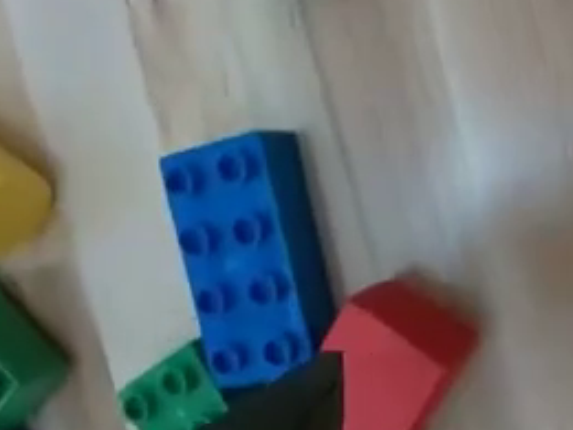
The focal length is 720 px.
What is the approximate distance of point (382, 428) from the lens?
0.17 m

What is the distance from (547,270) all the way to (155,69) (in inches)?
5.02

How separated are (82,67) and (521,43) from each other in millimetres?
134

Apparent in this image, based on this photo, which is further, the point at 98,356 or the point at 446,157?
the point at 98,356

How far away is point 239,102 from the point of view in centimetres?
21.1

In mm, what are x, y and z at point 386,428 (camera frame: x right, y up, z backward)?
(24, -51, -166)

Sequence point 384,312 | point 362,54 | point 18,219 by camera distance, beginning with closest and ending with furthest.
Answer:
point 384,312, point 362,54, point 18,219

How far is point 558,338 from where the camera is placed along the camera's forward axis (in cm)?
17.4

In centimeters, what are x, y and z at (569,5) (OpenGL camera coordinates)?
(6.8, 5.1, -16.6)

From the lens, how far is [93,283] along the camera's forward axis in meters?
0.24

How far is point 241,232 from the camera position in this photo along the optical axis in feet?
0.62

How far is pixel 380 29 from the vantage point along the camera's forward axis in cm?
18.9

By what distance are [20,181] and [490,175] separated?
140 millimetres

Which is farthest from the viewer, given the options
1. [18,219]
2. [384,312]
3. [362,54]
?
[18,219]

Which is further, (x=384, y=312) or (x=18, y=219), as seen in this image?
(x=18, y=219)

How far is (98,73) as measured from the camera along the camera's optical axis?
0.762 feet

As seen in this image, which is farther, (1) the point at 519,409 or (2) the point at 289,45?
(2) the point at 289,45

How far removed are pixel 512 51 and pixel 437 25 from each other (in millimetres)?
21

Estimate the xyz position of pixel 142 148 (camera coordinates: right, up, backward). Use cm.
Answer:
(-4.2, 2.0, -22.8)

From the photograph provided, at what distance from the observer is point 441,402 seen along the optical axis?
0.19 metres

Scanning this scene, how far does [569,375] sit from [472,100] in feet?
0.25

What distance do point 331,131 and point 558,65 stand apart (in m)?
0.06

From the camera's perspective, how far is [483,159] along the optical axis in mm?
179
